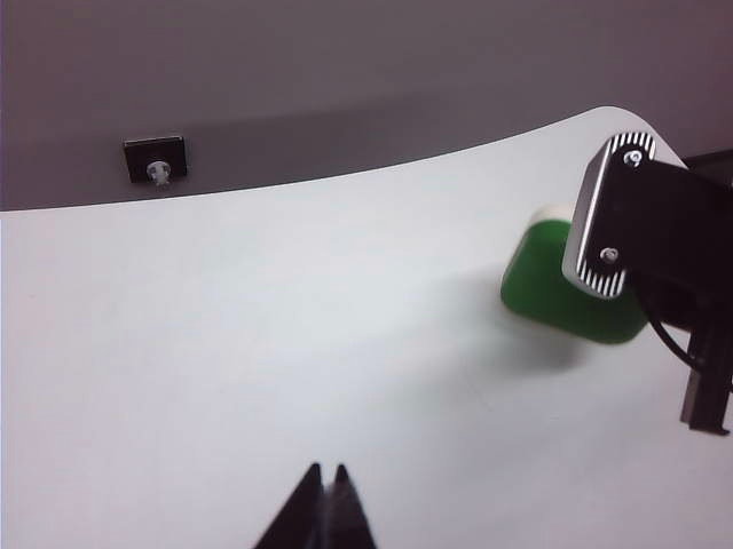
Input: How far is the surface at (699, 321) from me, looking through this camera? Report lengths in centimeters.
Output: 23.9
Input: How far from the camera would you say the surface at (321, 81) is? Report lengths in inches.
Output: 31.5
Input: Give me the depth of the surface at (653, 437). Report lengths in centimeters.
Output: 39.3
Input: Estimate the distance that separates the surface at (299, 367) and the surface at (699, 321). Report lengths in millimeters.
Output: 241
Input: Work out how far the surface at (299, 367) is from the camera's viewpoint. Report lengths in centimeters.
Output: 36.3
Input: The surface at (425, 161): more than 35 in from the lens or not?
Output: Nope
